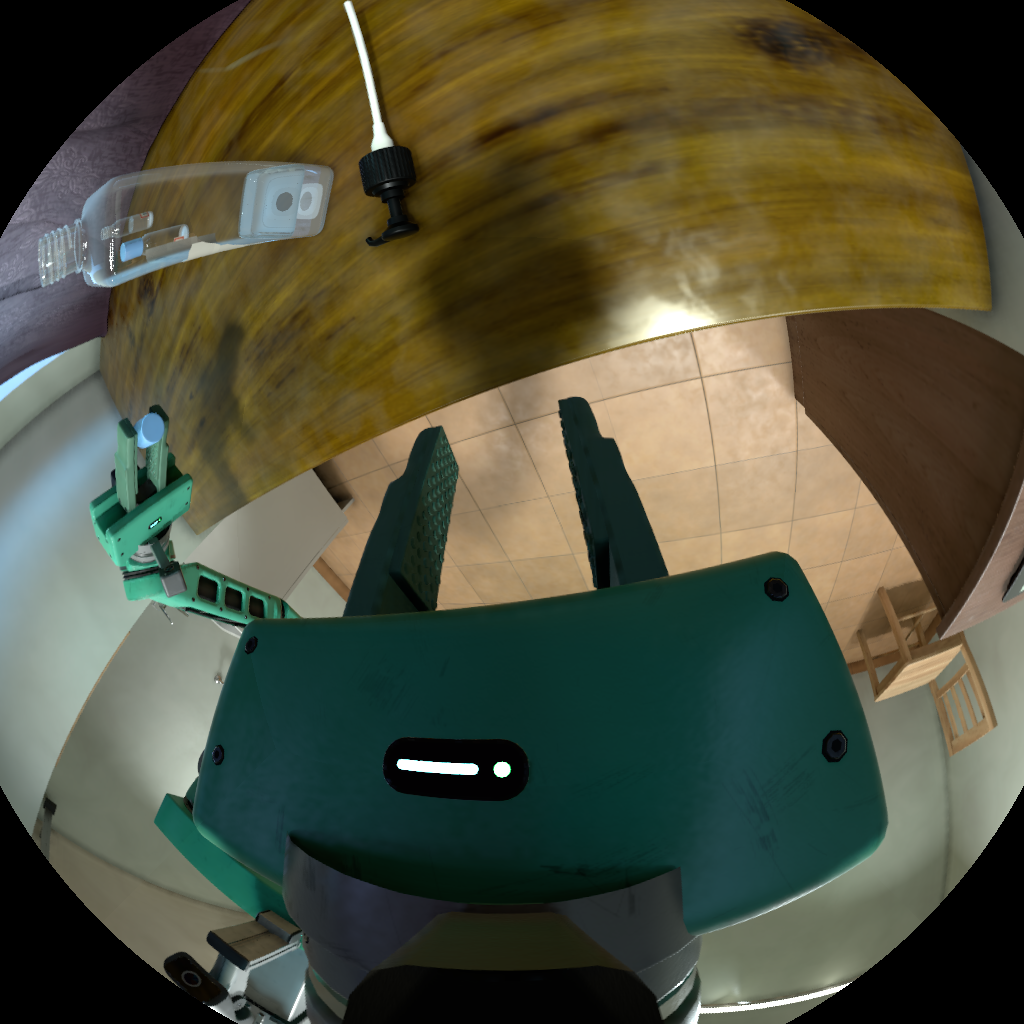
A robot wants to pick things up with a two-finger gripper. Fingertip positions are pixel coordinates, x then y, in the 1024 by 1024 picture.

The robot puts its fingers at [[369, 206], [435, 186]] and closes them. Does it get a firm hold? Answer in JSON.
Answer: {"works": true}

